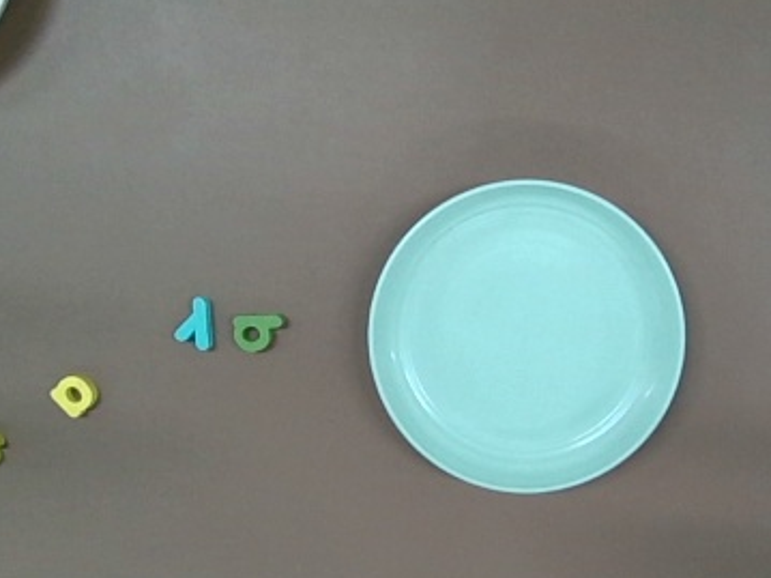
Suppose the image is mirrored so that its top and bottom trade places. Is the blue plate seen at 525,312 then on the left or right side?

right

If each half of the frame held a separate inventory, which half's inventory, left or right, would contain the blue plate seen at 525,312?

right

